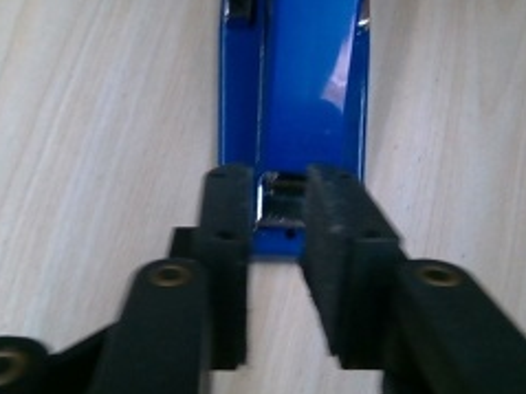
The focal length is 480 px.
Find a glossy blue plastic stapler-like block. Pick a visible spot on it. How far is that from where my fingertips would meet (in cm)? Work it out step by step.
Where the fingertips would meet: at (287, 213), depth ≈ 11.2 cm
Glossy blue plastic stapler-like block: at (293, 53), depth ≈ 14.5 cm
Forward = object depth - fingertip depth = 14.5 - 11.2 = 3.3 cm
Right of the fingertips ≈ 0.5 cm
Down from the fingertips ≈ -4.8 cm
Distance = √(forward² + right² + down²) = √(3.3² + 0.5² + (-4.8)²) = 5.8 cm
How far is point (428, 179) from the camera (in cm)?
17.5
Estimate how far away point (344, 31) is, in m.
0.14
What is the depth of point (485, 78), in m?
0.19
